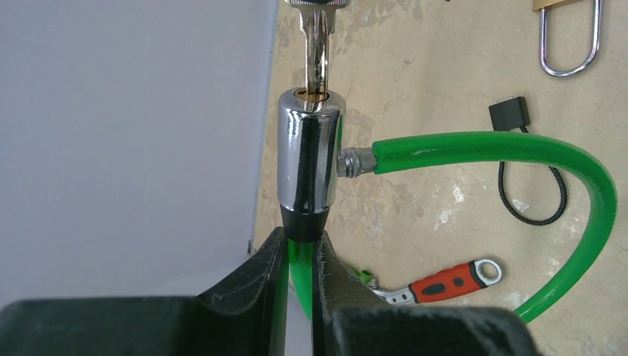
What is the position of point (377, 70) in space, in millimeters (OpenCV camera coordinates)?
(88, -166, 477)

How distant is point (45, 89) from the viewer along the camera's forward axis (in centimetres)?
48.6

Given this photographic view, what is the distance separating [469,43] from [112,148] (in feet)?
1.96

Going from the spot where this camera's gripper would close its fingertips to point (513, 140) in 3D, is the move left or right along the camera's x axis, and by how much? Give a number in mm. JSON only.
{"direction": "right", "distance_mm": 87}

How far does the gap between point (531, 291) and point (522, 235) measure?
0.06 meters

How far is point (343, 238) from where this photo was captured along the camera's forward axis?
22.26 inches

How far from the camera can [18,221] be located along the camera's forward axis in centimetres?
52.2

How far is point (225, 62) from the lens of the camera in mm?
650

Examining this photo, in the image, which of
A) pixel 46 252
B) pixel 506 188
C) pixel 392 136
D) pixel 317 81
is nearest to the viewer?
pixel 317 81

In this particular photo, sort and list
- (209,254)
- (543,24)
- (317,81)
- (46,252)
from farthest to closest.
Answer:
(209,254)
(46,252)
(543,24)
(317,81)

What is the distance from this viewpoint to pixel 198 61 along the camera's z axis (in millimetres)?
614

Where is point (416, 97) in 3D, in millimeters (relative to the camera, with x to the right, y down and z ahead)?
(133, -113, 433)

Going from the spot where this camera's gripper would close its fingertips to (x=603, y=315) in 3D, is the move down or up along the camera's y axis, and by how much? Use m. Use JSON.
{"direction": "down", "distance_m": 0.107}

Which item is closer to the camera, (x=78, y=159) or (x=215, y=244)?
(x=78, y=159)

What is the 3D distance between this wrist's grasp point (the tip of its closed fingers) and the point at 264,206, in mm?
621

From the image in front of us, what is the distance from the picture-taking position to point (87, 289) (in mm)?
629

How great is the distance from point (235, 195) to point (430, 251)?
495 mm

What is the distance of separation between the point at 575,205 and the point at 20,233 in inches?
31.15

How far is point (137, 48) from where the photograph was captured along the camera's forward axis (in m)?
0.54

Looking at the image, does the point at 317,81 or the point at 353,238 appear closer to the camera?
the point at 317,81

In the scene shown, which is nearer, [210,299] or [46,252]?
[210,299]

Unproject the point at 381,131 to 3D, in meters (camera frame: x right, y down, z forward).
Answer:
(0.094, -0.075, 0.484)

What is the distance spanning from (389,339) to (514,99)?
0.37m

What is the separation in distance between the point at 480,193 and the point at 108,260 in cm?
68.5

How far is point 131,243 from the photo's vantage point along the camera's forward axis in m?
0.65

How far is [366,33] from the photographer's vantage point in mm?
485

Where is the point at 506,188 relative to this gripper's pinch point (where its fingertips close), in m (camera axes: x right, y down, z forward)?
(0.223, -0.016, 0.213)
